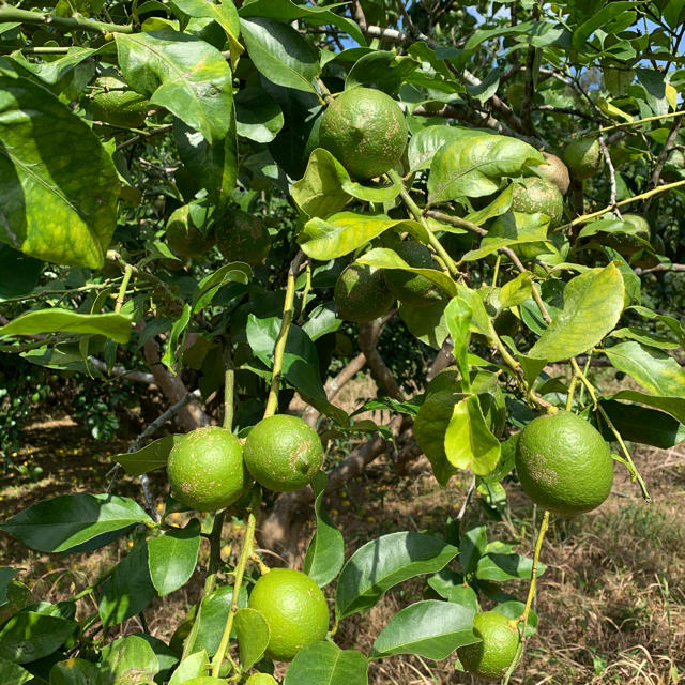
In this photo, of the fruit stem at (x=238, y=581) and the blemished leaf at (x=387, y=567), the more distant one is the blemished leaf.
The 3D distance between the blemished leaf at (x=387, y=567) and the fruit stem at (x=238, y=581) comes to 15.0 cm.
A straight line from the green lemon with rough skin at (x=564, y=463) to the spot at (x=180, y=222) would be 41.1 cm long.
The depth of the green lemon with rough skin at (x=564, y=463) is 52.6 cm.
